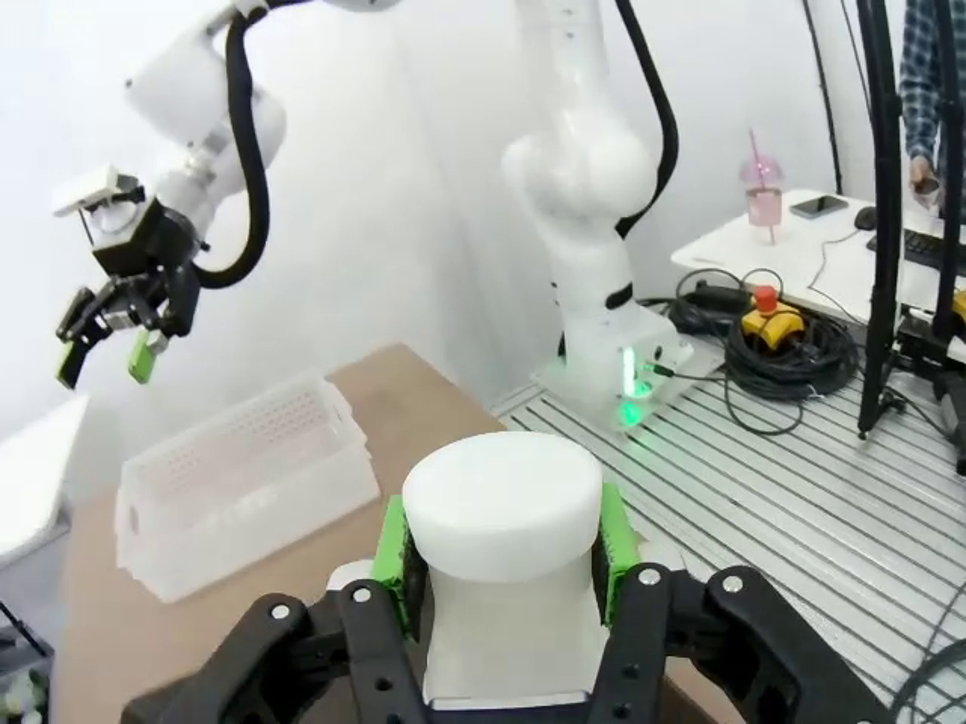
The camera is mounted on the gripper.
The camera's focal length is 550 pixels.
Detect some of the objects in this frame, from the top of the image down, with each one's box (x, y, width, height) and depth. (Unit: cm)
1. pink cup with straw: [740, 130, 43, 114], 94.0 cm
2. smartphone: [789, 196, 59, 23], 111.1 cm
3. black computer mouse: [854, 207, 23, 24], 98.2 cm
4. black keyboard: [866, 229, 100, 47], 79.7 cm
5. white plastic basket: [115, 374, 264, 228], 61.2 cm

